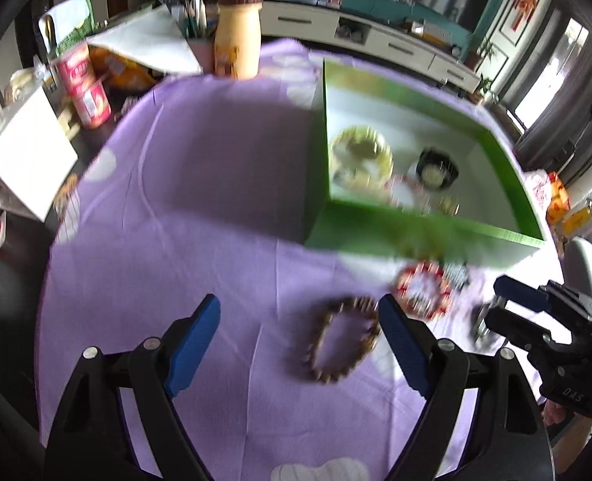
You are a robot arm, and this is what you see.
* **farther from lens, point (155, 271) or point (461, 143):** point (461, 143)
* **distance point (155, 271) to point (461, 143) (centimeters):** 42.6
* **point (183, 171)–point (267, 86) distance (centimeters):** 18.9
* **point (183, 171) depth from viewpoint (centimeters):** 20.1
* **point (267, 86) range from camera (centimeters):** 28.7
